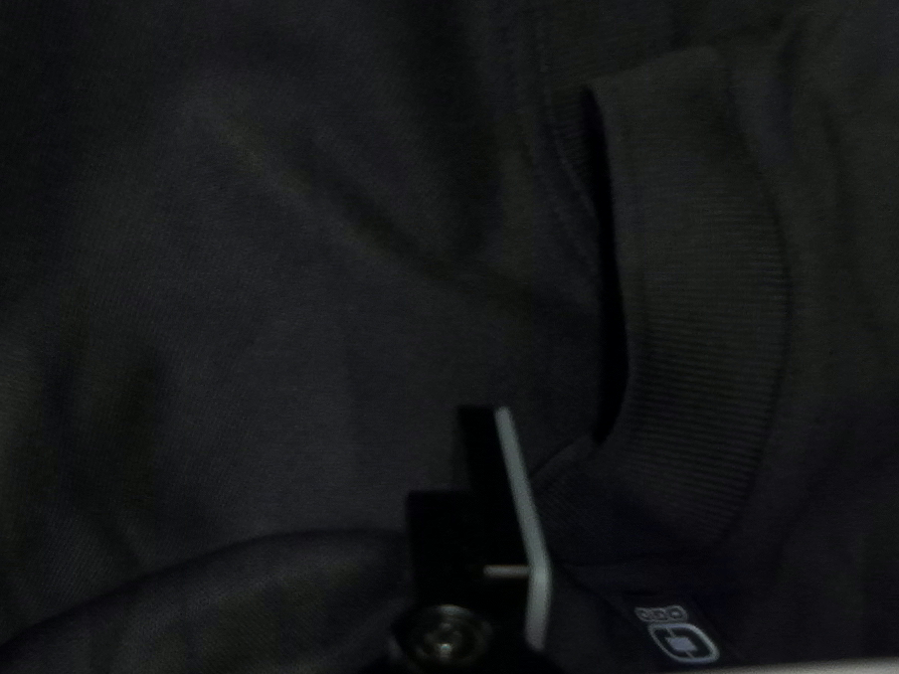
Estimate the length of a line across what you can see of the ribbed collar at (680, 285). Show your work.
Real size ≈ 9.7 cm
Edge pixels: (647, 555), (710, 49)
Size in pixels = √((710 − 647)² + (555 − 49)²) = 510 px
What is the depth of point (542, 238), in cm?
19.8
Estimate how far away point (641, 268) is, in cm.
18.0
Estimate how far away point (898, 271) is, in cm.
20.3
